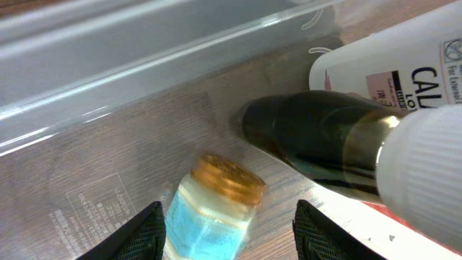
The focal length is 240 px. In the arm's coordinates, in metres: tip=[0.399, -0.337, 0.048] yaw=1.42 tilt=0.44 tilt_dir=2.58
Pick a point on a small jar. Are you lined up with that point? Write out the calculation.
Small jar: pixel (217, 198)
Spot straight below the gripper: (219, 191)
Offset right in the image ~ -0.002 m
Offset up in the image ~ -0.003 m
Image right, in the arm's axes = (cos(yaw), sin(yaw)) = (cos(1.42), sin(1.42)) = (0.150, 0.989)
Image up, in the arm's axes = (-sin(yaw), cos(yaw)) = (-0.989, 0.150)
Move = offset right * image right + offset up * image up = -0.002 * (0.150, 0.989) + (-0.003) * (-0.989, 0.150) = (0.003, -0.002) m
Goal = tip + move = (0.399, -0.337) + (0.003, -0.002) = (0.402, -0.339) m
Distance to move = sqrt(0.003**2 + (-0.002)**2) = 0.004 m
Lined up (within 0.02 m)? 0.004 < 0.02, so yes
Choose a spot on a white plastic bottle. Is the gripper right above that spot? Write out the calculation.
White plastic bottle: pixel (398, 68)
Spot straight below the gripper: (219, 191)
Offset right in the image ~ 0.061 m
Offset up in the image ~ 0.059 m
Image right, in the arm's axes = (cos(yaw), sin(yaw)) = (cos(1.42), sin(1.42)) = (0.150, 0.989)
Image up, in the arm's axes = (-sin(yaw), cos(yaw)) = (-0.989, 0.150)
Move = offset right * image right + offset up * image up = 0.061 * (0.150, 0.989) + 0.059 * (-0.989, 0.150) = (-0.049, 0.069) m
Goal = tip + move = (0.399, -0.337) + (-0.049, 0.069) = (0.350, -0.268) m
Distance to move = sqrt((-0.049)**2 + 0.069**2) = 0.085 m
Lined up (within 0.02 m)? 0.085 >= 0.02, so no
